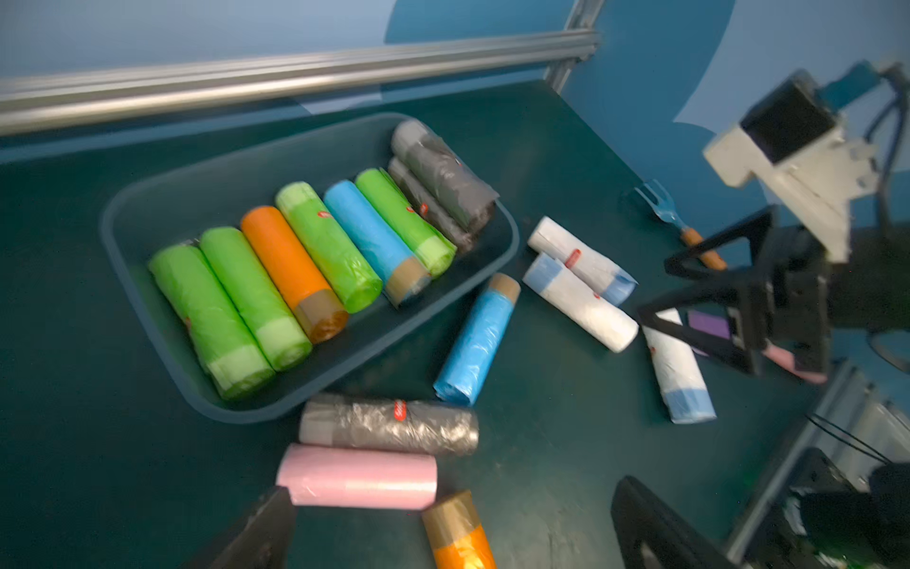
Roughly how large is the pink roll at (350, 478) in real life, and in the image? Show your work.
Actual span ≈ 12.5 cm
Opposite edges: (277, 473), (436, 486)
Apparent span = √((436 − 277)² + (486 − 473)²) = 160 px
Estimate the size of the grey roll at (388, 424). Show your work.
Actual span ≈ 15.0 cm
Opposite edges: (301, 417), (478, 432)
Apparent span = √((478 − 301)² + (432 − 417)²) = 178 px
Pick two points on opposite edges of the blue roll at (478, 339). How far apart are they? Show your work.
Actual span ≈ 4.0 cm
Opposite edges: (462, 331), (496, 349)
Apparent span = √((496 − 462)² + (349 − 331)²) = 38 px
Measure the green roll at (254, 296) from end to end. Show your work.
Actual span ≈ 15.5 cm
Opposite edges: (212, 228), (296, 363)
Apparent span = √((296 − 212)² + (363 − 228)²) = 159 px
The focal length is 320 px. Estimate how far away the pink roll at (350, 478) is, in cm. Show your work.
Depth = focal length × actual span / apparent span = 320 × 12.5 / 160 = 25.0 cm
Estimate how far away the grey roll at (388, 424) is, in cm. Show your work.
Depth = focal length × actual span / apparent span = 320 × 15.0 / 178 = 27.0 cm
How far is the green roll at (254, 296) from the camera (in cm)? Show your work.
Depth = focal length × actual span / apparent span = 320 × 15.5 / 159 = 31.2 cm
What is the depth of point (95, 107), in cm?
31.7
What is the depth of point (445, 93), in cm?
57.1
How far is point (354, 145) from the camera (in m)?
0.392
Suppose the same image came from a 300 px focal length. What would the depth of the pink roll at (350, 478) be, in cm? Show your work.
Depth = focal length × actual span / apparent span = 300 × 12.5 / 160 = 23.4 cm
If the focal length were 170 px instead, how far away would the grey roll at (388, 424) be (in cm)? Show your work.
Depth = focal length × actual span / apparent span = 170 × 15.0 / 178 = 14.3 cm
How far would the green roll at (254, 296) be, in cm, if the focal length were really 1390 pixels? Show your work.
Depth = focal length × actual span / apparent span = 1390 × 15.5 / 159 = 135.5 cm
